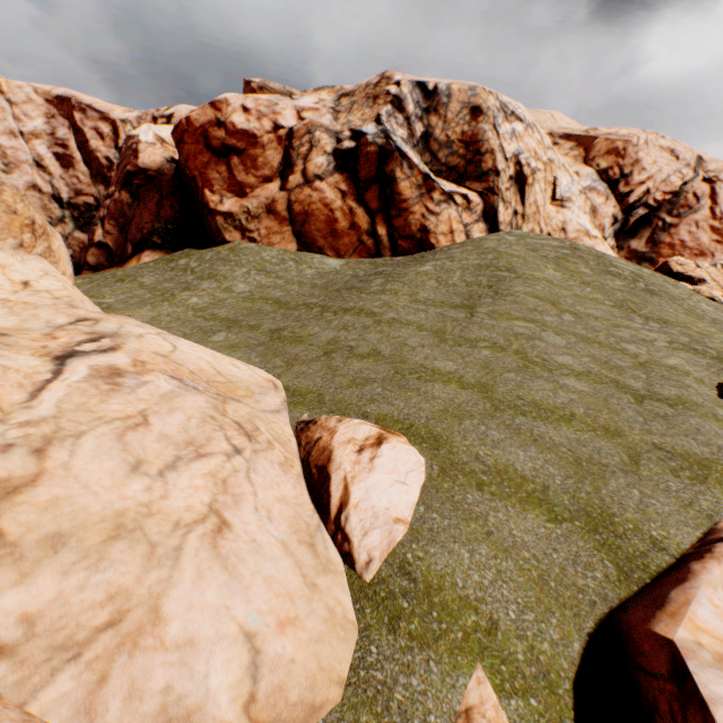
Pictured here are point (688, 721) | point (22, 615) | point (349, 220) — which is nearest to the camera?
point (688, 721)

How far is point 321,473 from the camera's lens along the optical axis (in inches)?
278

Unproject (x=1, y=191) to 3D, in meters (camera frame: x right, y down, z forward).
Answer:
(-18.99, -8.97, 19.08)

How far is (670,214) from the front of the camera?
1689 inches

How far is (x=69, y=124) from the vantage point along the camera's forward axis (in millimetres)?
43375

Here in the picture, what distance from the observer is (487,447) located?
795 centimetres

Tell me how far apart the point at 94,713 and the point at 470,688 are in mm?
3901

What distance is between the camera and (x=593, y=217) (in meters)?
39.8

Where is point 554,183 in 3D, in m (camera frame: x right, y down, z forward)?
(19.70, -18.20, 36.97)

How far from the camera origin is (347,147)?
85.8 feet

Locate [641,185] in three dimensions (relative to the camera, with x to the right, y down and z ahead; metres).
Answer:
(30.84, -19.38, 39.88)

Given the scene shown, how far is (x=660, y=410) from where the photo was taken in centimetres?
955

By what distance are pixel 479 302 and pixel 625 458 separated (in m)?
10.4

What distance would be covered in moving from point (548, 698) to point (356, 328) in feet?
39.4

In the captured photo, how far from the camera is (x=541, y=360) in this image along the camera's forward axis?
1202 cm

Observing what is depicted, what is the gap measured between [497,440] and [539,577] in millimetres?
3195

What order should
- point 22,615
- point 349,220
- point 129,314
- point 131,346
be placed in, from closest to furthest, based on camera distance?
point 22,615
point 131,346
point 129,314
point 349,220

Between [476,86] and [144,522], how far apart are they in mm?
34821

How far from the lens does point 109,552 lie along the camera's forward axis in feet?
14.3

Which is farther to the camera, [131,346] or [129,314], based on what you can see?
[129,314]

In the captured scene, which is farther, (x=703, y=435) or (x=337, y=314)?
(x=337, y=314)

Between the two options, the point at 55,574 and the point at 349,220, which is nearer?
the point at 55,574

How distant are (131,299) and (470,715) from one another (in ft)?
72.8
